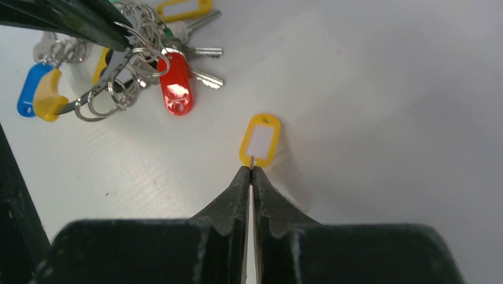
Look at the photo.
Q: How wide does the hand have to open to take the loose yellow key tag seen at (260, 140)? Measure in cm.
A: 2.4
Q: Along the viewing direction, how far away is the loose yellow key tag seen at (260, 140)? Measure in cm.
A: 17.4
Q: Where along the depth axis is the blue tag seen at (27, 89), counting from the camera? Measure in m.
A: 0.206
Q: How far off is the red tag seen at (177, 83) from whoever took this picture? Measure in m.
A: 0.186
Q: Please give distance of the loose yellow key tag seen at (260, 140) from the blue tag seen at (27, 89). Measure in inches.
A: 7.7
